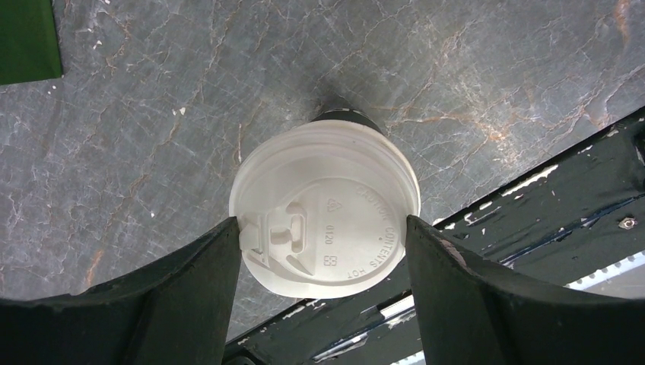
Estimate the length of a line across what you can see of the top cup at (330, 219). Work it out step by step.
Physical size ≈ 8.3 cm
Edge pixels: (288, 131), (364, 290)
Size in pixels = √((364 − 288)² + (290 − 131)²) = 176 px
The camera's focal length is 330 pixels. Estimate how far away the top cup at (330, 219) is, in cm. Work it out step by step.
Depth = focal length × physical size ÷ size in pixels = 330 × 8.3 ÷ 176 = 15.6 cm
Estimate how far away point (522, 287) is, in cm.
7.2
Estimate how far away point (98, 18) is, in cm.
24.8
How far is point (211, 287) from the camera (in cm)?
10.4
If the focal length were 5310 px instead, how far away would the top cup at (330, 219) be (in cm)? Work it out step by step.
Depth = focal length × physical size ÷ size in pixels = 5310 × 8.3 ÷ 176 = 250.4 cm
